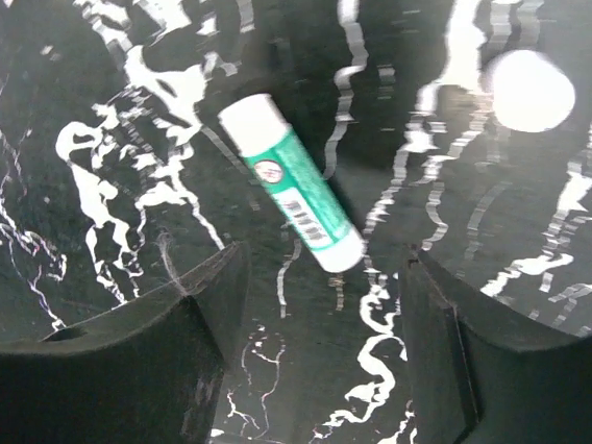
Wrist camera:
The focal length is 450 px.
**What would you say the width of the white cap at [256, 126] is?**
~1.9 cm.

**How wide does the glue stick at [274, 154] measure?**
~1.9 cm.

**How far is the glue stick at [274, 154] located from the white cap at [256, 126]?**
~1.1 cm.

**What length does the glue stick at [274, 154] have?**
~7.8 cm.

